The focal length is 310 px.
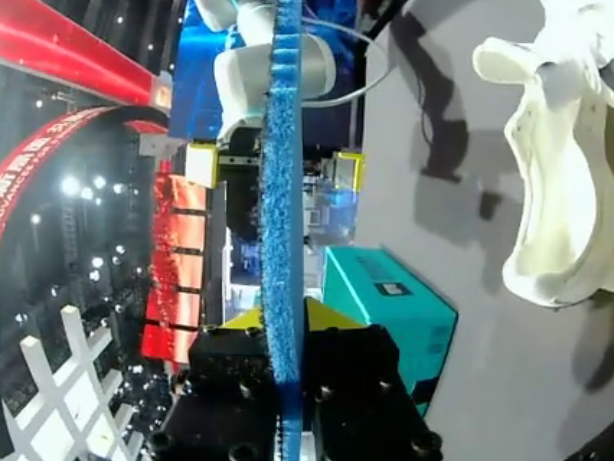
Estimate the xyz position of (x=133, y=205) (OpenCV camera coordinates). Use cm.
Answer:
(-349.5, -40.7, 543.8)

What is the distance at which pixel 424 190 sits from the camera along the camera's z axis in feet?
1.777

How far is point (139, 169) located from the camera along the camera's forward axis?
537.6 cm

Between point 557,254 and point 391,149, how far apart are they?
59.8 centimetres

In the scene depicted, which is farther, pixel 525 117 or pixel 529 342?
pixel 529 342

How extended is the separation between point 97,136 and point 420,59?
17.246 ft

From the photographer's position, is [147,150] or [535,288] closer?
[535,288]

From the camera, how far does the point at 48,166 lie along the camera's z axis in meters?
3.110

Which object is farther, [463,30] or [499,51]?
[463,30]

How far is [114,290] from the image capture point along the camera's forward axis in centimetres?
501.1

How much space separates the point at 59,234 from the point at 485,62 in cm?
512.9

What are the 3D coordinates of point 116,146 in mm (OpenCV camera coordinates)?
(-3469, -1405, 4589)

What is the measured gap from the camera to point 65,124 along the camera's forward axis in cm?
321.7

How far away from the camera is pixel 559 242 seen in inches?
6.40

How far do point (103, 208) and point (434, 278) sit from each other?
18.257 ft

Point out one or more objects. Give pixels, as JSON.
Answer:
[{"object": "insole", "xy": [283, 190]}]

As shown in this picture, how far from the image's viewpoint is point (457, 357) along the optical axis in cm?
39.3

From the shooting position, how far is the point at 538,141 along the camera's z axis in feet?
0.558
